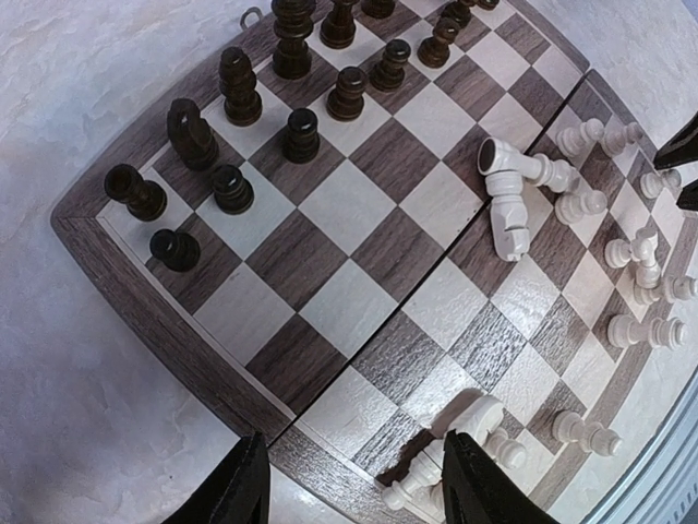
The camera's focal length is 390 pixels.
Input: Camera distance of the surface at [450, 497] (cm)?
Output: 8.7
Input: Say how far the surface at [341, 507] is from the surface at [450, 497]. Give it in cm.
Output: 7.9
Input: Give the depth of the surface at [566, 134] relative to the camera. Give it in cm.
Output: 17.2
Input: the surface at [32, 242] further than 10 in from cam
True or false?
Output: false
